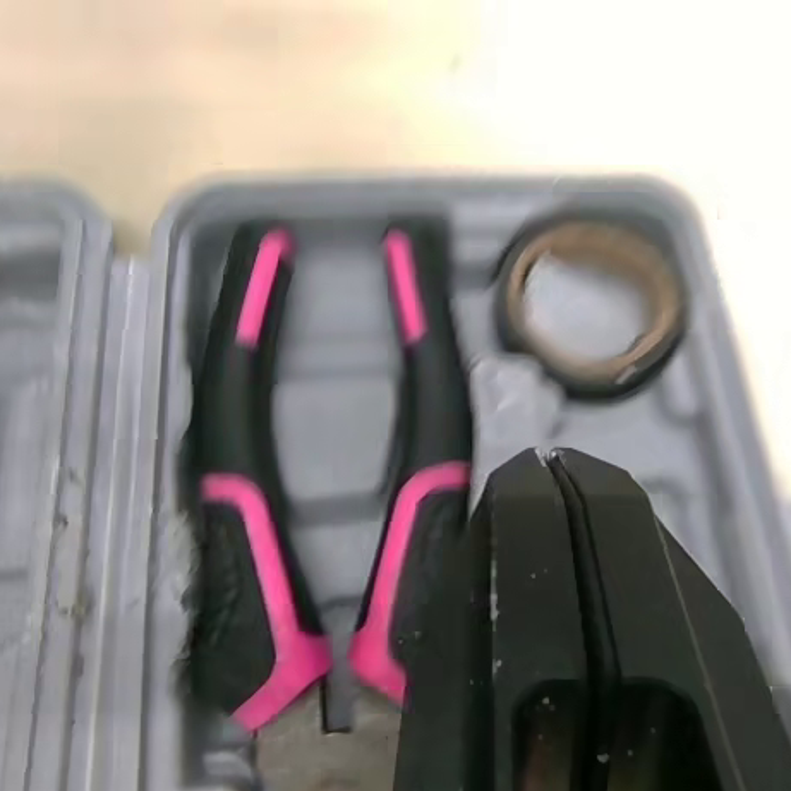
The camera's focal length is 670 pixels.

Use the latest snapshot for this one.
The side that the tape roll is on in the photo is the right.
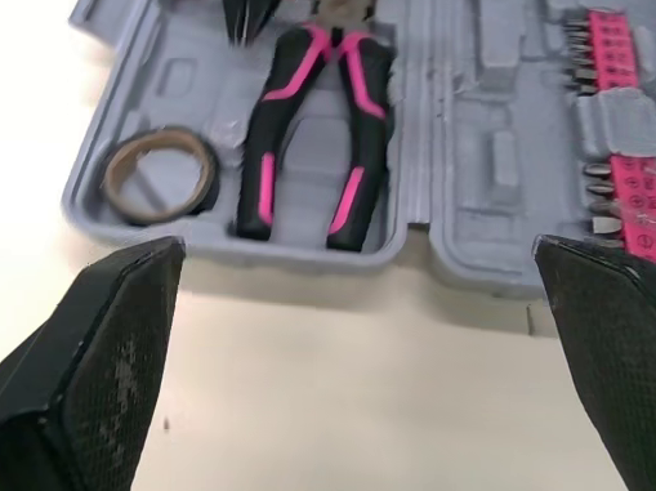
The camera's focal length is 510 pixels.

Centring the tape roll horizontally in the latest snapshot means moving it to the right.
